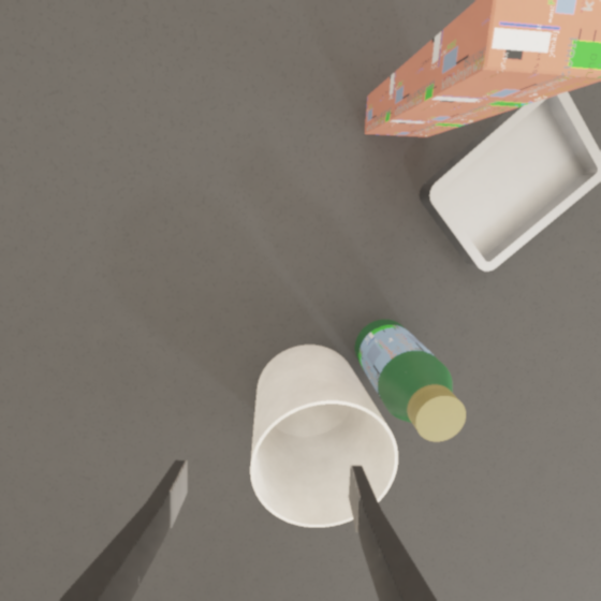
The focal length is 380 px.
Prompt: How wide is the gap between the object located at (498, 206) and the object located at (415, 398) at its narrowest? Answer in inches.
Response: 2.8 inches

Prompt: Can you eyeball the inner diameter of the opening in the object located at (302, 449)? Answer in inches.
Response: 3.5 inches

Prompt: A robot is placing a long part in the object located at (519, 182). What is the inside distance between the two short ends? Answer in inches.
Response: 4.1 inches

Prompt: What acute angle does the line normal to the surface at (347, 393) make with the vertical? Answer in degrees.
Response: 88°

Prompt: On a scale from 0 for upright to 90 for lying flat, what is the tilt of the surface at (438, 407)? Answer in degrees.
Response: 90°

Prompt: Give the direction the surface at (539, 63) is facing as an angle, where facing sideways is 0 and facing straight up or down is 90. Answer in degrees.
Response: 90°

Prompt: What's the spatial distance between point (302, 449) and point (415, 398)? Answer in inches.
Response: 5.2 inches

